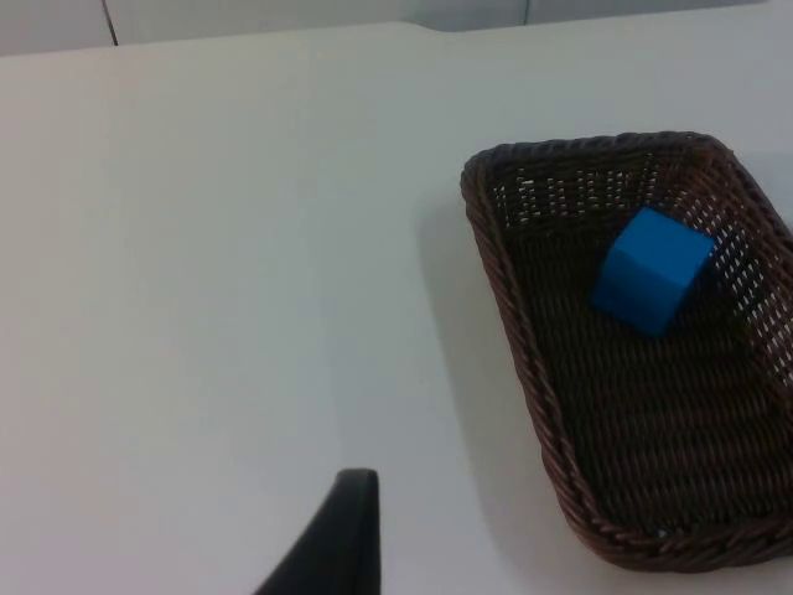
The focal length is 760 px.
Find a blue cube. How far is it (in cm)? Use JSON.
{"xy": [657, 257], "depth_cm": 45.6}
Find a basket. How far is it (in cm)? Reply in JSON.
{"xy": [664, 433], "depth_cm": 44.5}
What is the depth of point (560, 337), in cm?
48.8
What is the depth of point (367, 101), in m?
0.66
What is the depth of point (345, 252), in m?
0.54
